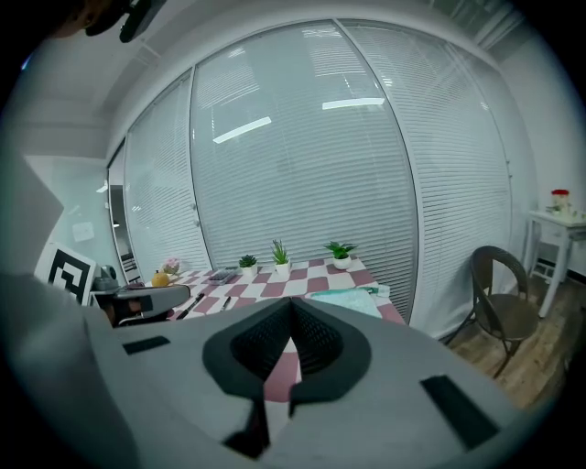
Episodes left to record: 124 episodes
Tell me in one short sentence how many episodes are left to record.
There are 124 episodes left to record.
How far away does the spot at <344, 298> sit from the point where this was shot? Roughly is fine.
28 cm.
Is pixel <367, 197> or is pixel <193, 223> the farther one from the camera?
Pixel <193, 223>.
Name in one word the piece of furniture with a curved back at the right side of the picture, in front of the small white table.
Chair
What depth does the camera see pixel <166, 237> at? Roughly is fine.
77 cm.
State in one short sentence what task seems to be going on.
A gripper is being held over a checkered table, apparently to handle the items on it.
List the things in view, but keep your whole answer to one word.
Plants
